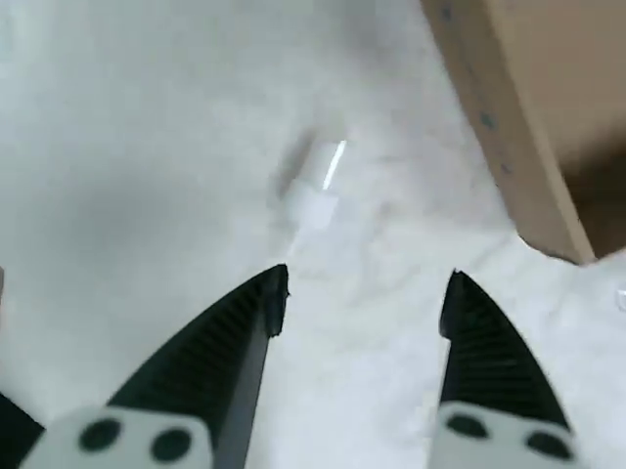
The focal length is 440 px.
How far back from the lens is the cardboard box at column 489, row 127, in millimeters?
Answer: I'd say 194 mm.
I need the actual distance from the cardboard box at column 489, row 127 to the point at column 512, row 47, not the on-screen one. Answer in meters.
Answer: ~0.045 m
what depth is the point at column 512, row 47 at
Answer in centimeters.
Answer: 15.4 cm or so.
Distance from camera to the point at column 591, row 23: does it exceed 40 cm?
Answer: no
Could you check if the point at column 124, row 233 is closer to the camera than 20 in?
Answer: yes
